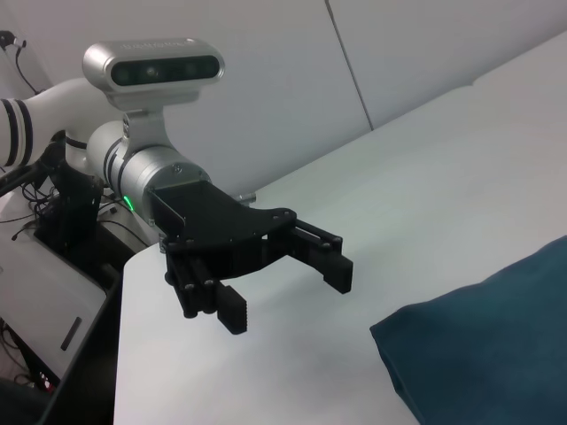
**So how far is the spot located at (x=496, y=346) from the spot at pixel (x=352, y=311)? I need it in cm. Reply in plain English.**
Around 13.5 cm.

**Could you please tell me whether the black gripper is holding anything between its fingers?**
No, it's empty.

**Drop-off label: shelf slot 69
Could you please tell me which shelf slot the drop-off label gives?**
Slot 69

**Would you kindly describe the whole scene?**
A robot arm with a black two-fingered gripper reaches over a white tabletop, with a silver device mounted on its wrist. A piece of dark teal fabric lies on the table at the right. Behind the table are pale panels, and dark cables can be seen on the left.

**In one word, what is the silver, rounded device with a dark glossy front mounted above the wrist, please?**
Camera

